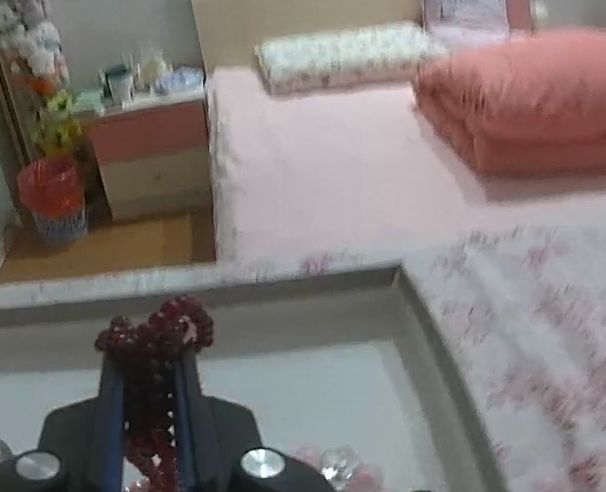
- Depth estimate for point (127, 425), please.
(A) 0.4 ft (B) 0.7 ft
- (A)
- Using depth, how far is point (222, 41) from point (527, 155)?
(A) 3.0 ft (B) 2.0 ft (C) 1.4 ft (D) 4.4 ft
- (D)
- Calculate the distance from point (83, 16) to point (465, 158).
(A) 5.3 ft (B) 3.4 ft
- (A)
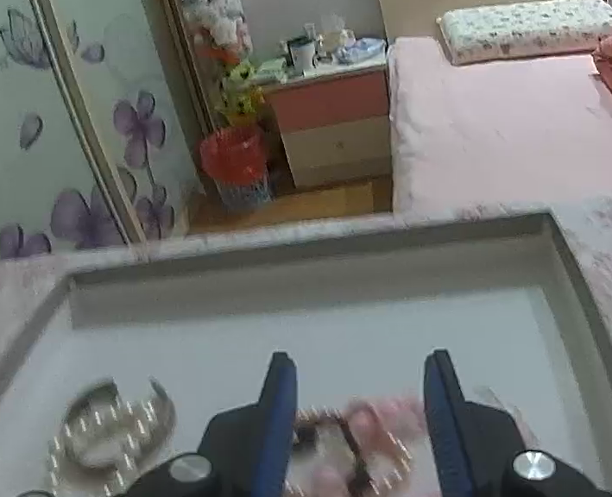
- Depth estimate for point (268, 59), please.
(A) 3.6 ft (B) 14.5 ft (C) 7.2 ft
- (C)
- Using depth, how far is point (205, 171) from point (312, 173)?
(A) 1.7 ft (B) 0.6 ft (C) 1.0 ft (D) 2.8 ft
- (A)
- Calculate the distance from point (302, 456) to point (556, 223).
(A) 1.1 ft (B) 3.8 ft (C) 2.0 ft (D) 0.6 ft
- (D)
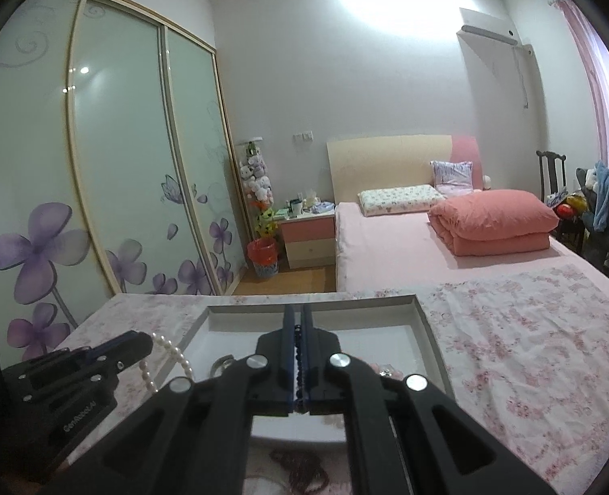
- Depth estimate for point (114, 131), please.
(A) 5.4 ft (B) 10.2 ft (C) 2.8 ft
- (C)
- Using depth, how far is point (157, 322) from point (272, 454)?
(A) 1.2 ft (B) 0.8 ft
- (A)
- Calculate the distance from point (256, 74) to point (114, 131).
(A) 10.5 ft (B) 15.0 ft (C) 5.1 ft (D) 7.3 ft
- (C)
